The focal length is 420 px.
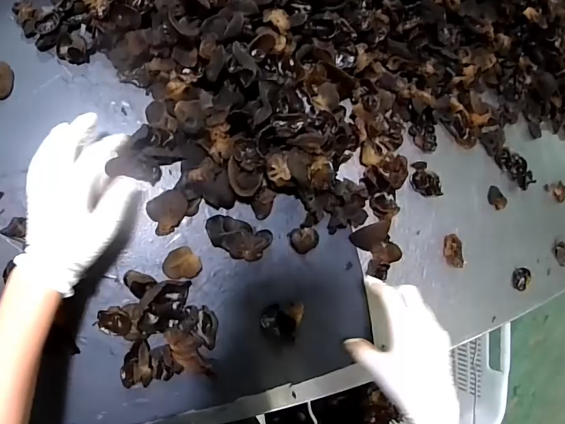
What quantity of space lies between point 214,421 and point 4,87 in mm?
445

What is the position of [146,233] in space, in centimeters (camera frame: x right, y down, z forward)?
(-13.6, 2.1, 40.7)

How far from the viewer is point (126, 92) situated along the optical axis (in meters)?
0.412

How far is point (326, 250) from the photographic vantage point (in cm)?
46.2

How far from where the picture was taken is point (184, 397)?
415mm

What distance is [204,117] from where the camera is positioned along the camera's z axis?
0.388 m

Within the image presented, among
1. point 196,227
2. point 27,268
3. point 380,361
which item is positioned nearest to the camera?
point 27,268

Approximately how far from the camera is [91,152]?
1.088 feet

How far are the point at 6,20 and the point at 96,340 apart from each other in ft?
1.276

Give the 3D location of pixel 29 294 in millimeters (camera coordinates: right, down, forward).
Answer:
(-198, 66, 286)

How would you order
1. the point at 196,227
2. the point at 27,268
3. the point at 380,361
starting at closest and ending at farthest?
the point at 27,268 < the point at 380,361 < the point at 196,227

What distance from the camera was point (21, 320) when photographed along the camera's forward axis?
27.5cm

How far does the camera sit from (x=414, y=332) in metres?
0.356

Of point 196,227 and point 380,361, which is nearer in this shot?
point 380,361

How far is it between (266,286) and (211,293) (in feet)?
0.195

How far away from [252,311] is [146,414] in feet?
0.533

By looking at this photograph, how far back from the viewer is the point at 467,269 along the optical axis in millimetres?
512

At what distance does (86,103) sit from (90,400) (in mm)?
324

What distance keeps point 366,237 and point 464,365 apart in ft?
2.364

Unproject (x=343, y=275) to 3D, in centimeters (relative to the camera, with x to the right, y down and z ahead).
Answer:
(7.1, 6.8, 46.6)

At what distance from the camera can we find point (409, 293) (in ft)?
1.314
